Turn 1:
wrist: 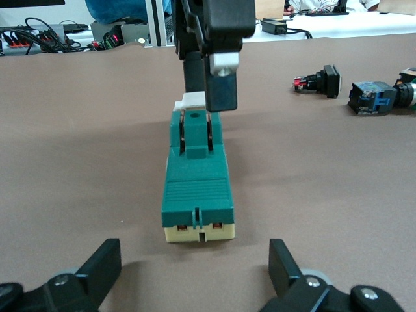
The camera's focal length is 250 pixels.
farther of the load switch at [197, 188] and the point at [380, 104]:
point at [380, 104]
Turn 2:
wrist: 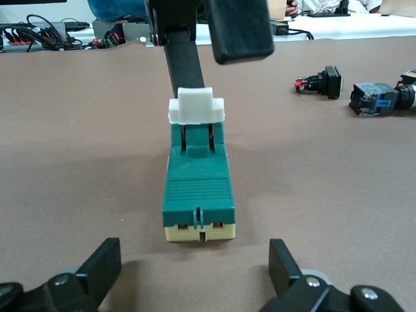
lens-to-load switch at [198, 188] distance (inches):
6
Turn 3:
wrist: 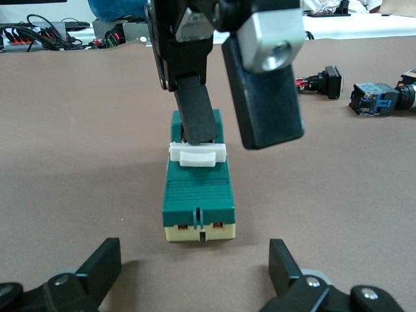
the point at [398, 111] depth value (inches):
12
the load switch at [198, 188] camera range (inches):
6
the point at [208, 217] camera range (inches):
6
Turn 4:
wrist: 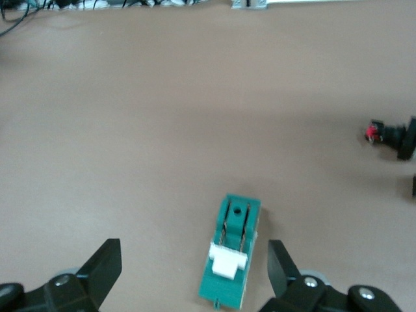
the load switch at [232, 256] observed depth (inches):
10
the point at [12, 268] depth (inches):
13
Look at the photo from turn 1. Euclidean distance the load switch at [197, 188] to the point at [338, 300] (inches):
4
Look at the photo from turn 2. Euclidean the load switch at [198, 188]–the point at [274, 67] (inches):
16
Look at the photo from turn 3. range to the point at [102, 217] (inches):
7
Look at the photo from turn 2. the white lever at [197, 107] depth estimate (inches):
7
